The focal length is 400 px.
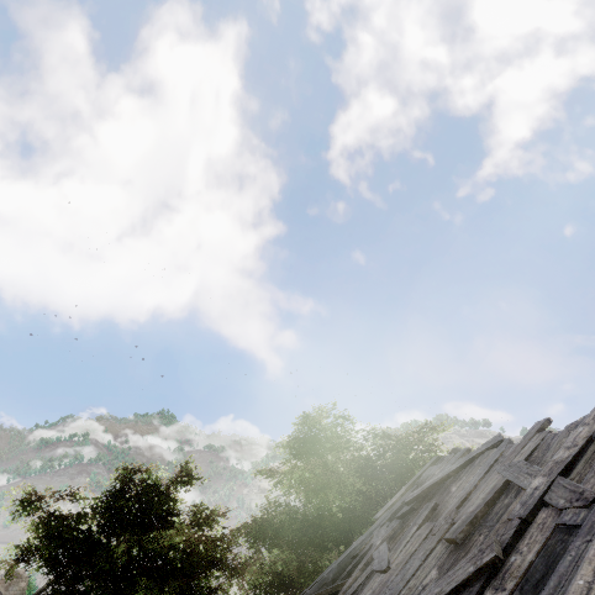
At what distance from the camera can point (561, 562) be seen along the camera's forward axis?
391cm

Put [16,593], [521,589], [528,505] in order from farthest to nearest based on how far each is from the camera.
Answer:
[16,593]
[528,505]
[521,589]

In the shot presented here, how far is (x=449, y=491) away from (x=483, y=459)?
92 centimetres

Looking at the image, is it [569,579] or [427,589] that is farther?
[427,589]

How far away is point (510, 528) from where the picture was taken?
488 centimetres

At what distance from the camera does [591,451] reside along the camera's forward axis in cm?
528

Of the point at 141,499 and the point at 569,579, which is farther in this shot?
the point at 141,499

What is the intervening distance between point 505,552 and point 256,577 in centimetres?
984

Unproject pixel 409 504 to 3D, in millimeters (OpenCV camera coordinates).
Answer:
(2446, 4713, 8751)

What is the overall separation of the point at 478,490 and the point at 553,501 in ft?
7.49

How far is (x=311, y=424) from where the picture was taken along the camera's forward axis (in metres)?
16.2

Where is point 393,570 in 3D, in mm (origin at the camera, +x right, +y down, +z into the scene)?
(1631, 4823, 6677)

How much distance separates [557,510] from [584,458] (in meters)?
0.95

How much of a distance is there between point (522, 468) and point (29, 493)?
611 inches

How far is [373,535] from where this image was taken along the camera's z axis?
9214 mm

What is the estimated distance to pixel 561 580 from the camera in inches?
146

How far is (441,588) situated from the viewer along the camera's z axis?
4.85 meters

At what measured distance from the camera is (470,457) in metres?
8.36

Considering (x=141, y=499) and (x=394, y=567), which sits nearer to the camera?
(x=394, y=567)

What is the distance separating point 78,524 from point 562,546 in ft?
52.6

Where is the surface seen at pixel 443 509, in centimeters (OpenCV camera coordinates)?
(269, 404, 738)

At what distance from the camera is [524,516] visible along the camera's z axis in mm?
4913

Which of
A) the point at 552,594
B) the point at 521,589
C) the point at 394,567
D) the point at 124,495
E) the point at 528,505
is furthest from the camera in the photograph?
the point at 124,495
